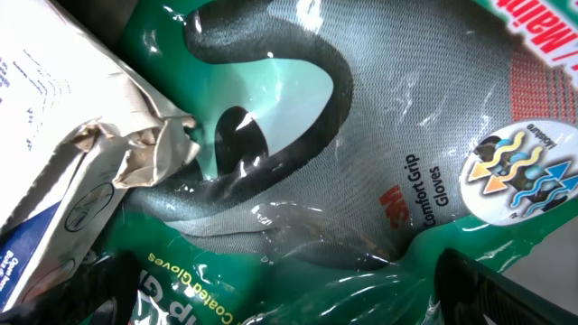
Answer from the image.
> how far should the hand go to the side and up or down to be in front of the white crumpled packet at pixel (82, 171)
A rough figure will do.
You'd go 51 mm to the left and 38 mm up.
